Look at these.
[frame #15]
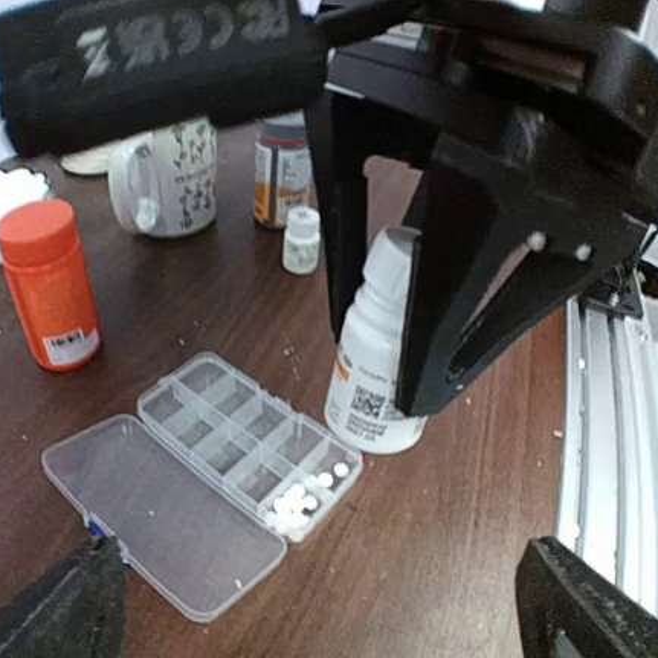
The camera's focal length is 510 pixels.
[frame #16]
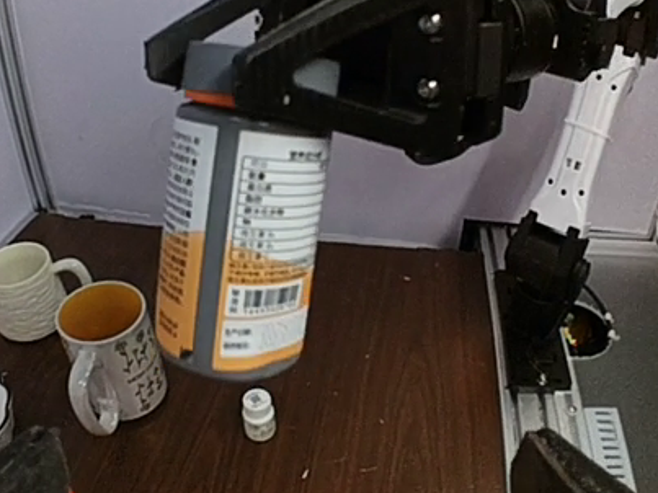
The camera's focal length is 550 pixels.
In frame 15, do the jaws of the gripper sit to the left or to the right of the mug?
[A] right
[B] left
[A]
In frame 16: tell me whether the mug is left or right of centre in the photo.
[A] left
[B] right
[A]
